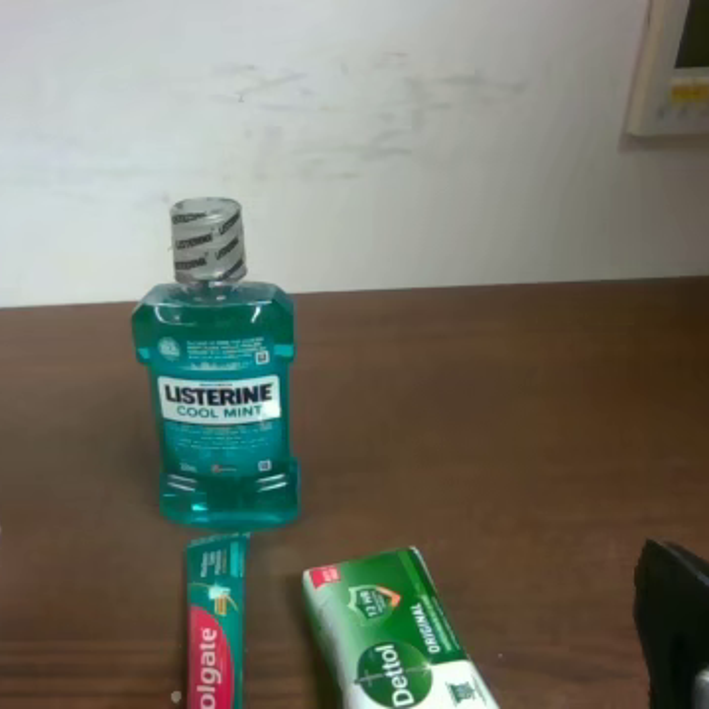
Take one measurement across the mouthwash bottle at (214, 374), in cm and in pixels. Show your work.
Physical span ≈ 17.4 cm
Edges: (209, 197), (219, 526)
Apparent span = √((219 − 209)² + (526 − 197)²) = 329 px
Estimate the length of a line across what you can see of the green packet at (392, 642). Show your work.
Physical span ≈ 5.1 cm
Edges: (333, 668), (445, 620)
Apparent span = √((445 − 333)² + (668 − 620)²) = 122 px
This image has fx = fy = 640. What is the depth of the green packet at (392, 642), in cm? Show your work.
Distance = focal length × physical span / apparent span = 640 × 5.1 / 122 = 26.8 cm
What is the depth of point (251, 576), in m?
0.322
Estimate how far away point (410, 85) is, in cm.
55.0
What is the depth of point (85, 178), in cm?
57.7
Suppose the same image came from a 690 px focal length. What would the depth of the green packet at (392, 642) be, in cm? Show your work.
Distance = focal length × physical span / apparent span = 690 × 5.1 / 122 = 28.8 cm
